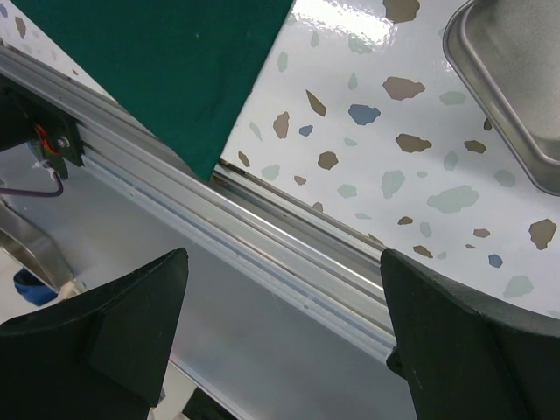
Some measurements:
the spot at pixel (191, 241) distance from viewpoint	0.39 metres
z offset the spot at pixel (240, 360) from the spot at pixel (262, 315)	0.12 metres
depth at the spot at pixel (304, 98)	0.21 metres
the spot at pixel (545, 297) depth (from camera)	0.20 metres
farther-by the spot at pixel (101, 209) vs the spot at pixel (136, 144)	0.14 metres
